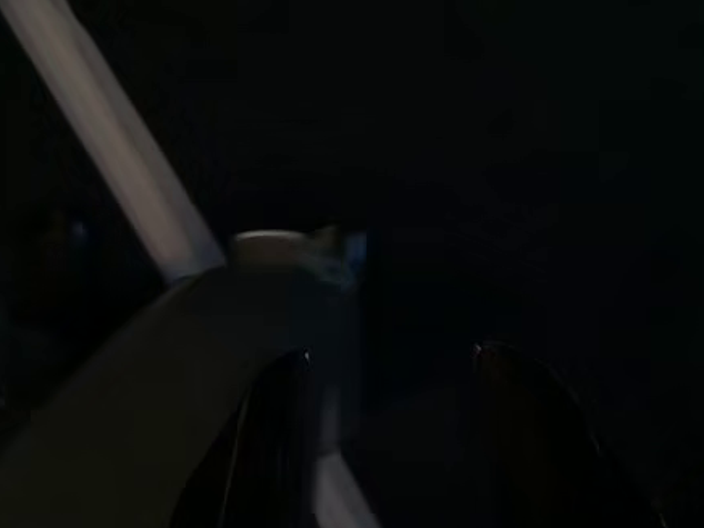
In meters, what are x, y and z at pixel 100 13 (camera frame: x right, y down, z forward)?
(-0.244, -0.243, 0.629)

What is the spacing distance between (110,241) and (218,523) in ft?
2.10

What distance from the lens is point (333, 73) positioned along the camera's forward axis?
0.64 meters

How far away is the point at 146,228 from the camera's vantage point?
0.66m

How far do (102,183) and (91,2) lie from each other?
17.4cm

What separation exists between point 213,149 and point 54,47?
18.3 centimetres

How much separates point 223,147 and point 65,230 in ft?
0.60

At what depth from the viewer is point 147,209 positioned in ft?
2.17

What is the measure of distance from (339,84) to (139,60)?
19.8 centimetres

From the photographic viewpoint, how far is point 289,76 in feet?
2.11

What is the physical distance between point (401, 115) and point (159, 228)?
0.27 m

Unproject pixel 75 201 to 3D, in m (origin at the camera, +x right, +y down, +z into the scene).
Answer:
(-0.282, -0.064, 0.657)

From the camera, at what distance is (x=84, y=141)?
648 millimetres

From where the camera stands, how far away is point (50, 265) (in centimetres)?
66.0

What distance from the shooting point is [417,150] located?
2.160ft

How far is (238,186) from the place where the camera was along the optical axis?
0.66 metres

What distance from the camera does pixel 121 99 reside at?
643 mm

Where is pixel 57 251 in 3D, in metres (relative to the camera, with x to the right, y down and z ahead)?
(-0.303, -0.013, 0.664)
